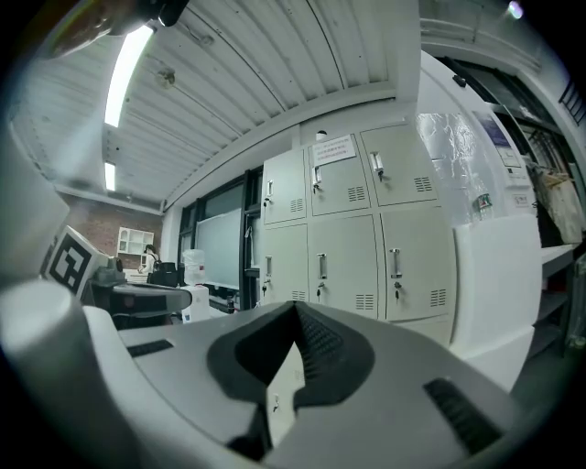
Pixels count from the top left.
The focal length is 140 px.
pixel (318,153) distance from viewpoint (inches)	26.8
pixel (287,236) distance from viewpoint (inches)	27.3
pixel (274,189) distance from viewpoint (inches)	30.8
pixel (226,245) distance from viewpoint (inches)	84.0
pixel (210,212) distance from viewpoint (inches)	106.4
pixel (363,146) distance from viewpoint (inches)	22.4
